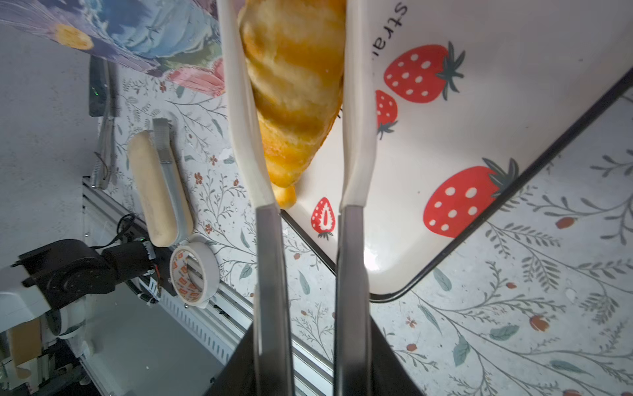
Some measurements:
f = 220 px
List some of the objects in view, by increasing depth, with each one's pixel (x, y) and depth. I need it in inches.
- floral tablecloth: [538, 300]; 7.1 in
- white strawberry tray: [470, 96]; 7.3 in
- metal tool: [100, 175]; 17.9 in

